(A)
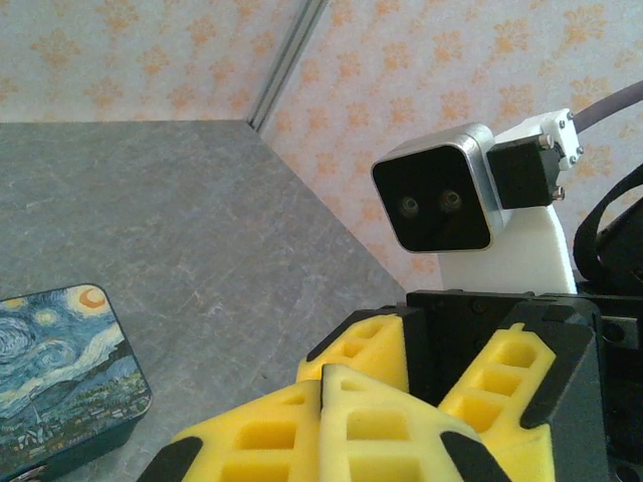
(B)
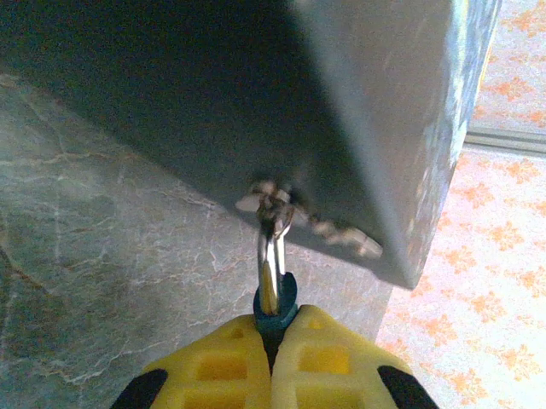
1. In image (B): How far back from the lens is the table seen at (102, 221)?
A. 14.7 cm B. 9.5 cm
B
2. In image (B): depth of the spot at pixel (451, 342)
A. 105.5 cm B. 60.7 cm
B
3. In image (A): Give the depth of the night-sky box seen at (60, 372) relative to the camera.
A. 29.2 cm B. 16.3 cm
A
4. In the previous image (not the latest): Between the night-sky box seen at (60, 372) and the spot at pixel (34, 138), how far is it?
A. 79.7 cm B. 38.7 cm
B
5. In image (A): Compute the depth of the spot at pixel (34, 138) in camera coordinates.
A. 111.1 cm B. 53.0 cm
B
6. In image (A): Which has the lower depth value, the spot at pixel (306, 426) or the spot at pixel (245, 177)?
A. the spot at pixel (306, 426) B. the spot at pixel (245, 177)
A
